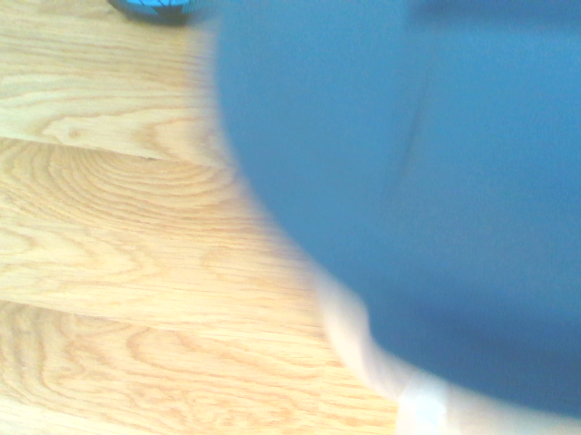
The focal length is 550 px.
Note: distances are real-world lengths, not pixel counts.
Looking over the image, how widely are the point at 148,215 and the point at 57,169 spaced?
0.240ft

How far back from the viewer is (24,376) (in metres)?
0.31

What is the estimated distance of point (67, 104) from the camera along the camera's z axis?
14.89 inches

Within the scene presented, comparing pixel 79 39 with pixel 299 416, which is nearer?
pixel 299 416

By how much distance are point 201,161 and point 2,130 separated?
0.470ft

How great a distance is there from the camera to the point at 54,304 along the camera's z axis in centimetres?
32.1

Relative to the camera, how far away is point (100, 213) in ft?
1.12

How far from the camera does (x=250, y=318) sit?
12.04 inches

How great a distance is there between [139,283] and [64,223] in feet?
0.22

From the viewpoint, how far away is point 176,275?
319 millimetres

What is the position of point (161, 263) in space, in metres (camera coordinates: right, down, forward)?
(-0.077, 0.030, 0.323)

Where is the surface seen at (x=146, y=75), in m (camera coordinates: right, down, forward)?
(-0.100, -0.094, 0.380)

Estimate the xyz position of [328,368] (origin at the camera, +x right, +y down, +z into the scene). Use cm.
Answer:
(1.9, 8.3, 29.2)

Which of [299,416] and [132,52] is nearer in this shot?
[299,416]

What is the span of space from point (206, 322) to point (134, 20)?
9.21 inches

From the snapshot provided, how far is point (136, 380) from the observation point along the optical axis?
0.30 metres

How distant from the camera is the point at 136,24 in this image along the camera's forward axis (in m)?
0.40

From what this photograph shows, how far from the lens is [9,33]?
410 millimetres

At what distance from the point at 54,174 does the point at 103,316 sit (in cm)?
10.4

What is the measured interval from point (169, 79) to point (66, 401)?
21.1cm
